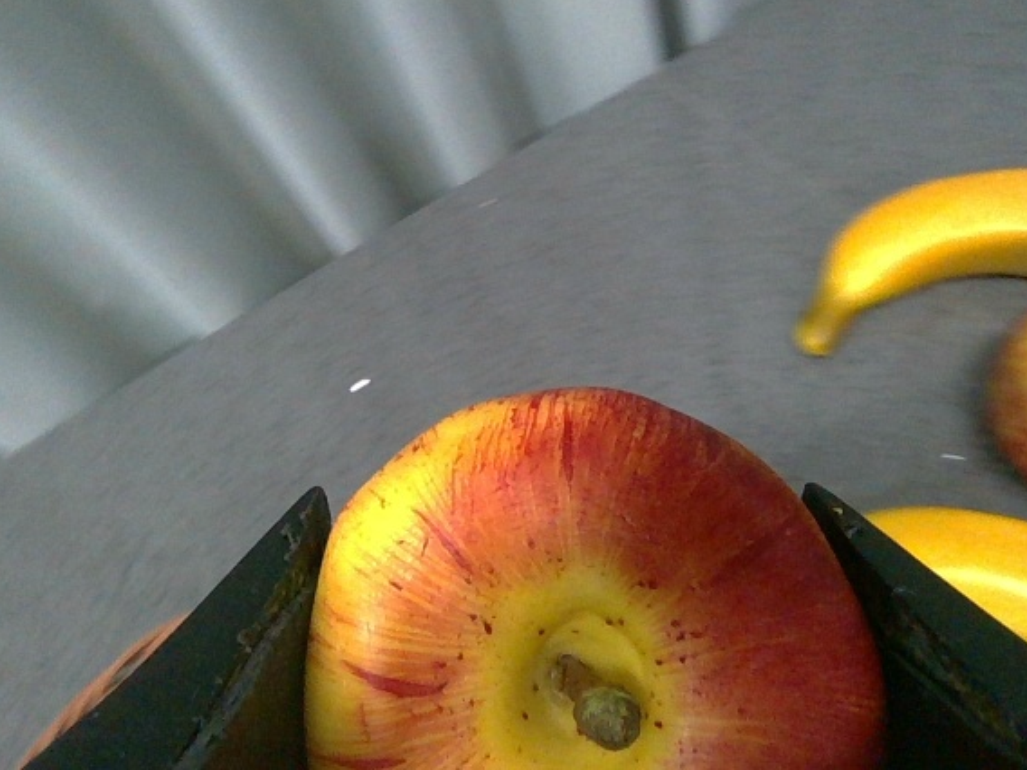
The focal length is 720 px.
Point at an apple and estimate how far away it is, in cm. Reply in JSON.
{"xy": [577, 584], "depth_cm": 7.6}
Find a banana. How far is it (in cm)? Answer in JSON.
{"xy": [995, 223], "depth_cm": 27.6}
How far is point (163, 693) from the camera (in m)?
0.062
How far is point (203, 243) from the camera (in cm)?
42.1
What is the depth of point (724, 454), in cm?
8.2
